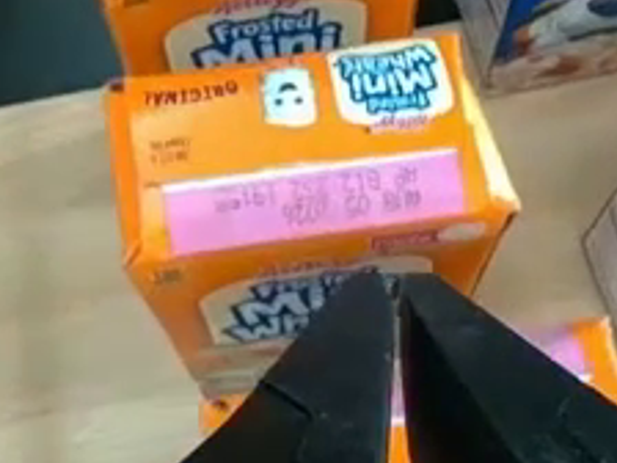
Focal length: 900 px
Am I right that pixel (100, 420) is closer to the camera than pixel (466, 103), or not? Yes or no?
No.
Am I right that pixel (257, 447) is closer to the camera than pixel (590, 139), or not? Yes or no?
Yes.
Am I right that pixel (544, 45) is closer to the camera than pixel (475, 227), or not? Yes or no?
No.
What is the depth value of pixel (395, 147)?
Somewhere near 165 mm.
